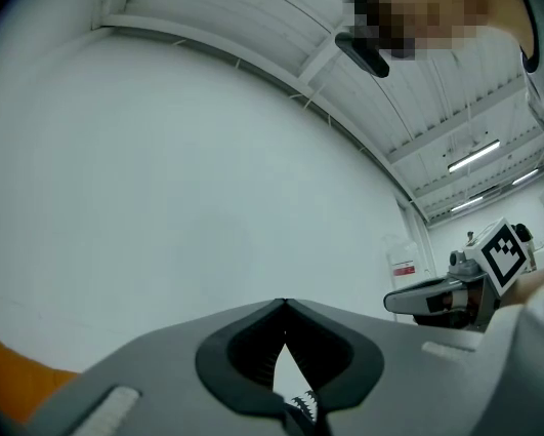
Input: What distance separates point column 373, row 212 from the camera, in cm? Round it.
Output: 126 cm.
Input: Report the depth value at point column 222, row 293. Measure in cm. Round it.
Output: 41 cm.
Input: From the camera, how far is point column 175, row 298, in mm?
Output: 340 mm.
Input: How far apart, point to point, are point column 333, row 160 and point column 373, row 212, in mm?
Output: 611 mm.
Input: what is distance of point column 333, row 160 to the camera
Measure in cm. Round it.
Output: 117 cm.
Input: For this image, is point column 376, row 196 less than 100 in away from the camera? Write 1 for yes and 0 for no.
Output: 1
